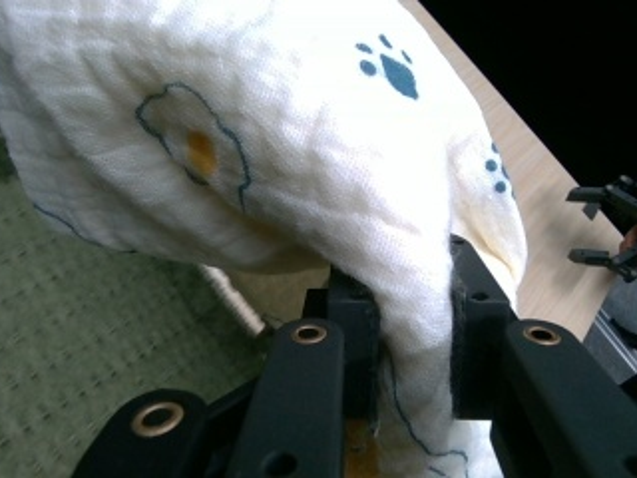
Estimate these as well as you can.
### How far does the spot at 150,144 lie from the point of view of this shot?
around 9.4 cm

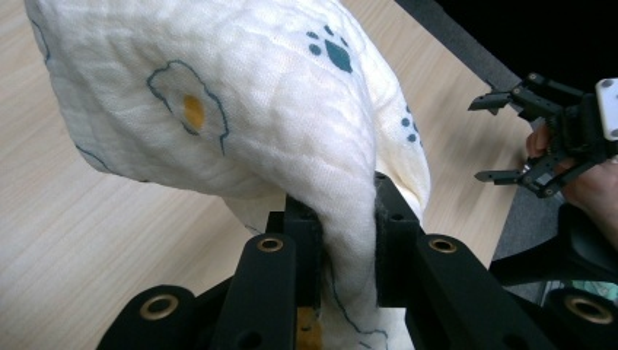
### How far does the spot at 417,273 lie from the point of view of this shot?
around 7.0 cm

